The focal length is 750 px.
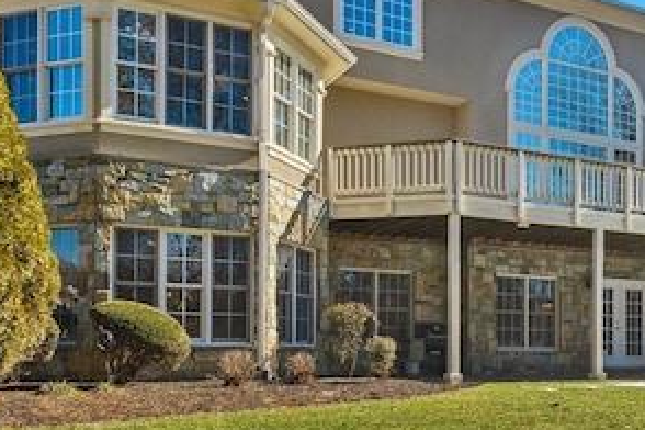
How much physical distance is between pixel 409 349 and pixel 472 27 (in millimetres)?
7297

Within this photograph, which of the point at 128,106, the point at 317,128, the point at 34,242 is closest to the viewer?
the point at 34,242

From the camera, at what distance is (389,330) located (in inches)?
577

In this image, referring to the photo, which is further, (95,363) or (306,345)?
(306,345)

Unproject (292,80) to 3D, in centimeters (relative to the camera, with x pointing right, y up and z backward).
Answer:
(-45, 226, -1345)

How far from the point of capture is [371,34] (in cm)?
1583

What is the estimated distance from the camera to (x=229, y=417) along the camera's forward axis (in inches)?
317

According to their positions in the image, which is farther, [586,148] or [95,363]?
[586,148]

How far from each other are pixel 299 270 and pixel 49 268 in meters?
4.54

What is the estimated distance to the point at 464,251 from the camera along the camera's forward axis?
15326mm

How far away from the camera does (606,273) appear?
659 inches

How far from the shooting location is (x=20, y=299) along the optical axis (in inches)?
364

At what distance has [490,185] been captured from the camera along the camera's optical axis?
13.3m

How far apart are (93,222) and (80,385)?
7.79 ft

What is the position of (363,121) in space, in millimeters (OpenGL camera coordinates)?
(895, 1905, -16018)

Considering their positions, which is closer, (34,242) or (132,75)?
(34,242)

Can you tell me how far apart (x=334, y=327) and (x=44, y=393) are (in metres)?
4.46

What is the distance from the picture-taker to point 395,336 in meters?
14.7

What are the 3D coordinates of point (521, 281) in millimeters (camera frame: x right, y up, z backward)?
(4253, -1414, -15608)

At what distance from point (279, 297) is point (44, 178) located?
12.6 feet

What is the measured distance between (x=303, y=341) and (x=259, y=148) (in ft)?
11.1

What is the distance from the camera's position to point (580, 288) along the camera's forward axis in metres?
16.0

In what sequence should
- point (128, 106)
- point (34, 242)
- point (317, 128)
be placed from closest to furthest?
point (34, 242) → point (128, 106) → point (317, 128)
